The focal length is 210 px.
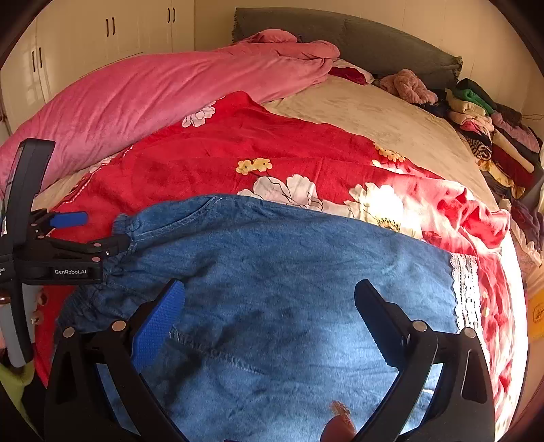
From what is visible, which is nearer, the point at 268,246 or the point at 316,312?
the point at 316,312

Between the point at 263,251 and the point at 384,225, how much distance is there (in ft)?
0.57

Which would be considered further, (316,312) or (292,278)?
(292,278)

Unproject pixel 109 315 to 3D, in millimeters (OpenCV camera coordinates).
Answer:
(-156, 89, 143)

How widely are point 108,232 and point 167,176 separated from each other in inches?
4.80

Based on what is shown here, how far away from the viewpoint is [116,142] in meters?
0.35

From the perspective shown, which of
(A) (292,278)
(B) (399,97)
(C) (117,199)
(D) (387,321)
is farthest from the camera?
(B) (399,97)

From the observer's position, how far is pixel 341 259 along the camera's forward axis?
8.30 inches

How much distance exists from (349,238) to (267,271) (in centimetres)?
10.2

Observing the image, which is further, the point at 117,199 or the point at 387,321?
the point at 117,199

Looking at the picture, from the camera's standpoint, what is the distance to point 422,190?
280 millimetres

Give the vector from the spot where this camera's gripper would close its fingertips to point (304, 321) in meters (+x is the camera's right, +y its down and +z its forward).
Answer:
(0.029, 0.047, 0.034)

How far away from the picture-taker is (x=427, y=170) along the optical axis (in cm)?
33.3

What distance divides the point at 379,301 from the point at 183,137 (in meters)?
0.44

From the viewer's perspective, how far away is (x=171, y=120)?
406 mm

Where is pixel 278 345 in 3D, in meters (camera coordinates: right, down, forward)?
(0.007, 0.098, 0.146)

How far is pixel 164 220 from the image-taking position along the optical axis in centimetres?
21.2

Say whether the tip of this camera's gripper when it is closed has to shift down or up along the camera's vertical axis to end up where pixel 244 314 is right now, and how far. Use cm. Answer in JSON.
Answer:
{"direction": "down", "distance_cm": 4.1}

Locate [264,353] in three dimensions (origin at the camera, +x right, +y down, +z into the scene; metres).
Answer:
(-0.005, 0.103, 0.143)

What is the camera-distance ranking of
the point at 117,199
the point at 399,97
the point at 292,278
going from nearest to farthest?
1. the point at 292,278
2. the point at 117,199
3. the point at 399,97

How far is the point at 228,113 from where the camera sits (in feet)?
1.51

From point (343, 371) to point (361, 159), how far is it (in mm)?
328

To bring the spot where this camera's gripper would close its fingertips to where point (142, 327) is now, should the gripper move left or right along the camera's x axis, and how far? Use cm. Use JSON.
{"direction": "left", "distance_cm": 5.1}

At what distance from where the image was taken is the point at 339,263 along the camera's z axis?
0.21 metres

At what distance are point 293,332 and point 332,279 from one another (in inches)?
2.68

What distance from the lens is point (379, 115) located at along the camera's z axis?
25.04 inches

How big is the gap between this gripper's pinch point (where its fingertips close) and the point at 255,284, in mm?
63
